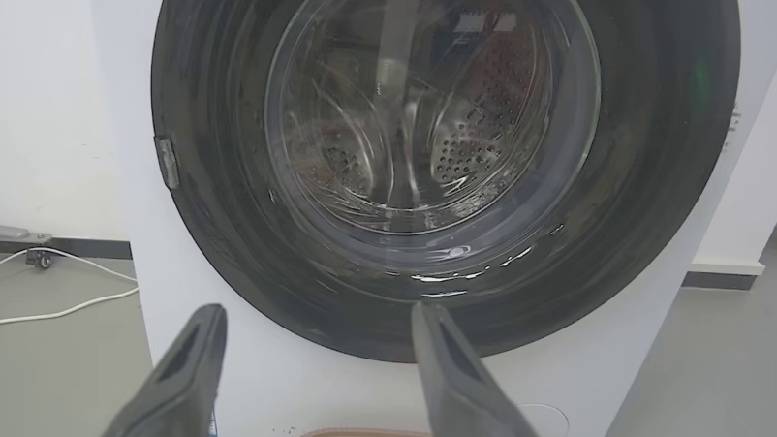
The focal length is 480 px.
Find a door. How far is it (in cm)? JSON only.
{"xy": [215, 148], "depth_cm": 44.4}
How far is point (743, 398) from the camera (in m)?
0.833
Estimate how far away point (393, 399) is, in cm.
62.1
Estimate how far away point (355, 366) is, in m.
0.595
